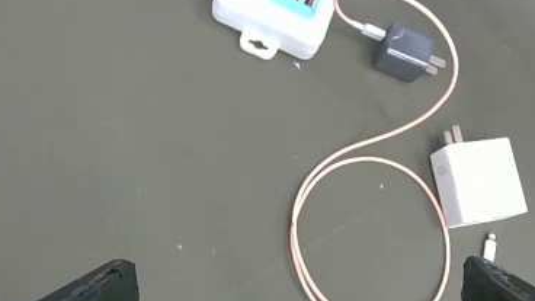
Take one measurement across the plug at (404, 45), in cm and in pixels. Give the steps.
Real size ≈ 3.5 cm
Edges: (392, 74), (411, 29)
Size in the image = √((411 - 392)² + (74 - 29)²) = 49 px
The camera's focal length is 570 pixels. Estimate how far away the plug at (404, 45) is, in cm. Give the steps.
Depth = focal length × real size / size in the image = 570 × 3.5 / 49 = 40.7 cm
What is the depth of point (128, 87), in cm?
37.7
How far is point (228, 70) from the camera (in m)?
0.398
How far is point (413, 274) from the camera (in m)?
0.401
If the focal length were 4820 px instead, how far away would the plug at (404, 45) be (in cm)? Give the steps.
Depth = focal length × real size / size in the image = 4820 × 3.5 / 49 = 344.3 cm
